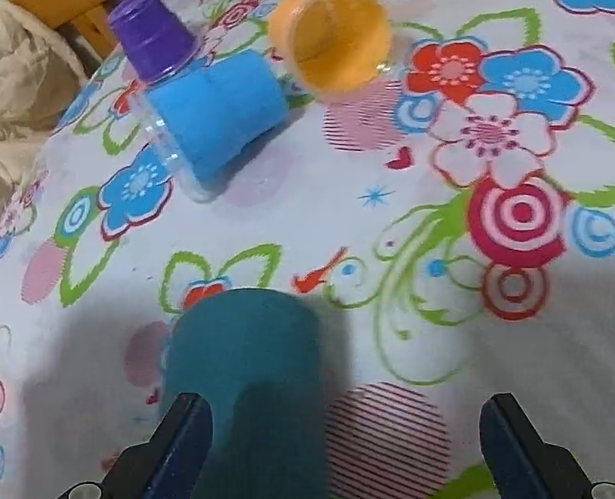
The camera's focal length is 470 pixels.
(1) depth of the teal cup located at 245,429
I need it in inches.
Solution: Roughly 5.4 inches.
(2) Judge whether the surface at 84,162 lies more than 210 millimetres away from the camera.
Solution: Yes.
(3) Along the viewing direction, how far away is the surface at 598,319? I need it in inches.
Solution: Roughly 6.3 inches.
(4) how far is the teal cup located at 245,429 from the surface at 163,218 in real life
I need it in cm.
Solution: Roughly 19.0 centimetres.
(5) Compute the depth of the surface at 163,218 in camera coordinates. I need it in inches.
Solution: Roughly 11.6 inches.
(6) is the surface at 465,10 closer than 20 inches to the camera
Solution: Yes.
